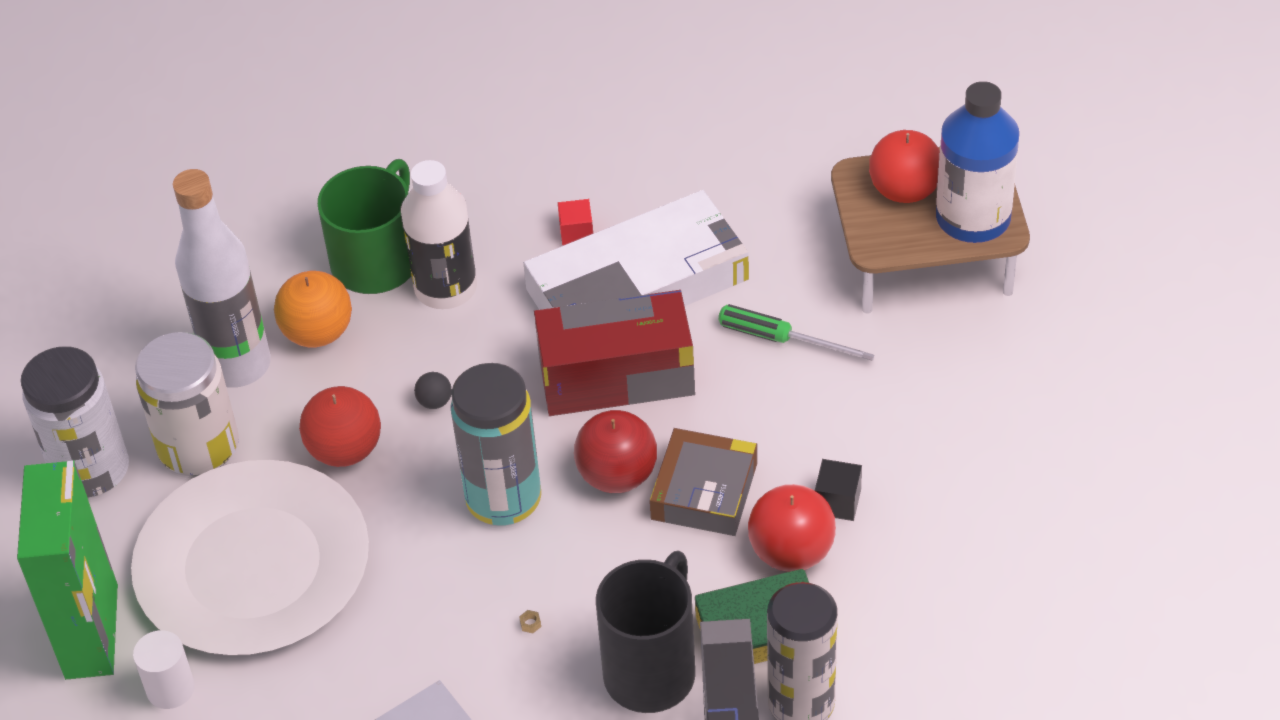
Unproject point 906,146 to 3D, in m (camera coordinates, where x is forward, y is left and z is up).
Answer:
(2.241, -0.232, 0.185)

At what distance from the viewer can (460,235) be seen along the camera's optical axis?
2.26 m

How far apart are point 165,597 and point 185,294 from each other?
0.857 feet

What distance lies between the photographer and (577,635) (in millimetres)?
2090

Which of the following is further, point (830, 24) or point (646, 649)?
point (830, 24)

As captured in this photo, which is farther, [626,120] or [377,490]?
[626,120]

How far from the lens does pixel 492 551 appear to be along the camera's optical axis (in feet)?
7.04

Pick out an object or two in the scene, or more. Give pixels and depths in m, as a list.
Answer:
- cube (575, 220): 2.340 m
- box (615, 352): 2.188 m

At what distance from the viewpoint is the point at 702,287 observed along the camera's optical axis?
230.0 centimetres

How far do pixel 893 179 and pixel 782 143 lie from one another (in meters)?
0.21

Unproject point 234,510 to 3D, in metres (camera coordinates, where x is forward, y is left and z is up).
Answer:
(2.179, 0.342, -0.127)

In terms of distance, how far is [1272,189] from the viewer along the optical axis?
7.765 ft

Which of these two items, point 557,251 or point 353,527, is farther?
point 557,251

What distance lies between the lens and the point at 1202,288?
2.29 m

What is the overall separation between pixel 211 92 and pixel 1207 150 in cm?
95.3

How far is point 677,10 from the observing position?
2.55 m

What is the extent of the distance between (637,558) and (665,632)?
180 mm

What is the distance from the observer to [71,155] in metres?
2.46
